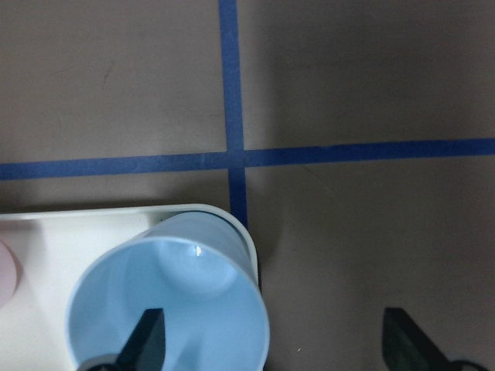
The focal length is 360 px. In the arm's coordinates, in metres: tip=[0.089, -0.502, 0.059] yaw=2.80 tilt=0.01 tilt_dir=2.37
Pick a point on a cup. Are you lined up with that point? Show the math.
Cup: pixel (188, 267)
Where the gripper would land: (269, 268)
Offset right in the picture ≈ -0.049 m
Offset up in the picture ≈ 0.004 m
Picture right, in the arm's axes = (cos(yaw), sin(yaw)) = (cos(2.80), sin(2.80)) = (-0.942, 0.335)
Picture up, in the arm's axes = (-sin(yaw), cos(yaw)) = (-0.335, -0.942)
Move = offset right · picture right + offset up · picture up = -0.049 · (-0.942, 0.335) + 0.004 · (-0.335, -0.942) = (0.045, -0.020) m
New position = tip + move = (0.089, -0.502) + (0.045, -0.020) = (0.134, -0.522) m
Length of the move = √(0.045² + (-0.020)²) = 0.049 m
Lined up (within 0.02 m)? 0.049 ≥ 0.02, so no
